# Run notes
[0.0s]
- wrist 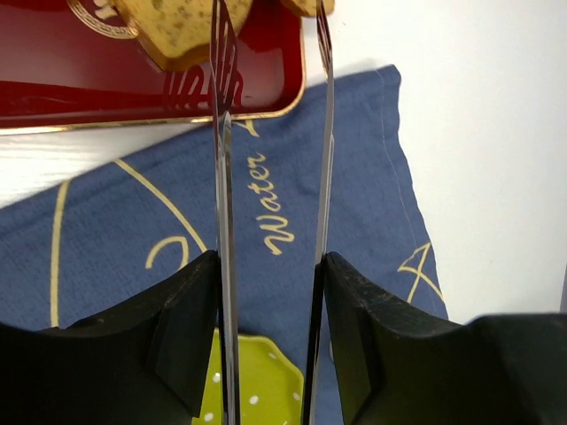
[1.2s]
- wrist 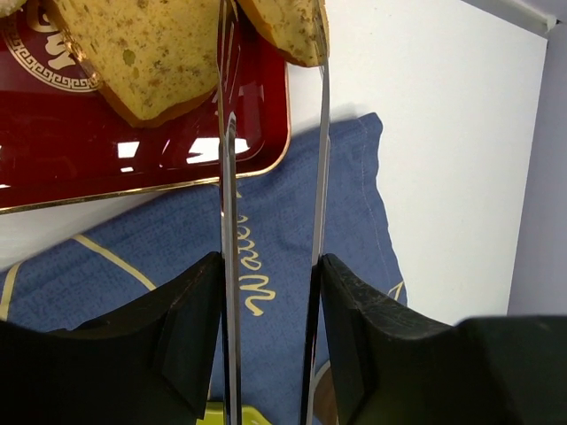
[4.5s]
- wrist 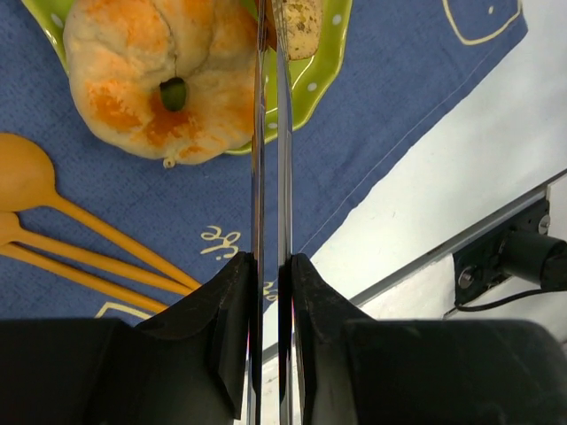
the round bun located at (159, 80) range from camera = 18 centimetres
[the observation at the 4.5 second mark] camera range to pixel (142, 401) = 4 centimetres
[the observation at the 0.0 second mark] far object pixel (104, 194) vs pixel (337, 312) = pixel (104, 194)
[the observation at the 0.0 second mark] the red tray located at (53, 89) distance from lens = 20 centimetres
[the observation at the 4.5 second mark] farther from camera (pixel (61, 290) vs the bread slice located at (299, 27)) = pixel (61, 290)
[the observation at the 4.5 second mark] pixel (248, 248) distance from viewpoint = 28 centimetres
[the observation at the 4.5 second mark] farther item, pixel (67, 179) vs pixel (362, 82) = pixel (362, 82)
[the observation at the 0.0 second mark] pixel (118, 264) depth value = 23 centimetres
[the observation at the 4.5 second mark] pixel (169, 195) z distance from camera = 24 centimetres
